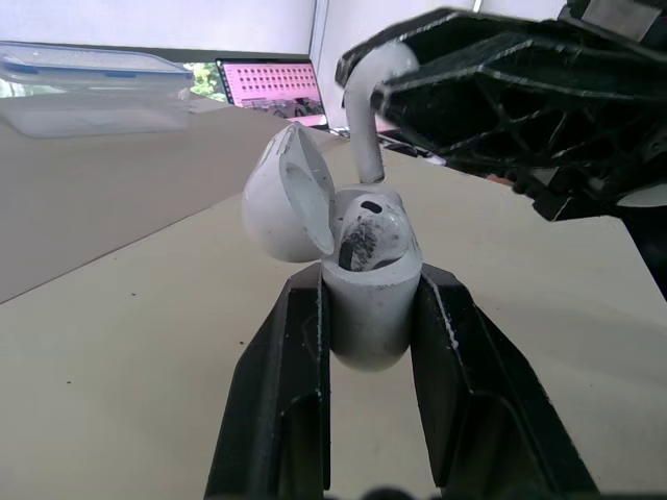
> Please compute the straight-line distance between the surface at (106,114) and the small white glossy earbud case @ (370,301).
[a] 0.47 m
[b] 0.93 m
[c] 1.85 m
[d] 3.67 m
a
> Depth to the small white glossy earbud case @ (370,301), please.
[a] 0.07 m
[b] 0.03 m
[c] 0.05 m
a
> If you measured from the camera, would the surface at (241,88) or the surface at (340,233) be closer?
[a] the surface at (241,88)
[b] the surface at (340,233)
b
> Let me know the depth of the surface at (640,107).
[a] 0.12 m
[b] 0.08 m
b
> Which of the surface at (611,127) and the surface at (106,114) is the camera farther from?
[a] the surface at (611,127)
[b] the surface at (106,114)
b
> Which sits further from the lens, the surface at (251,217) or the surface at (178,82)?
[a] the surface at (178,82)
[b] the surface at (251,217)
a
